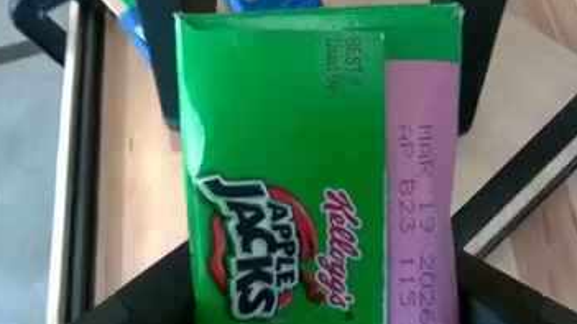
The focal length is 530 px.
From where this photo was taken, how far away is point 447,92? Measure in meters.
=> roughly 0.077m
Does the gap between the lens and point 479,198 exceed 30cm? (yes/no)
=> no
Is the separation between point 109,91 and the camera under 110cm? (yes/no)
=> yes
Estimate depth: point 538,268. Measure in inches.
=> roughly 13.9in
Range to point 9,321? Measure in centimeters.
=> roughly 144.1cm
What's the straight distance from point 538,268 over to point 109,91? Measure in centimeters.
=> roughly 38.8cm
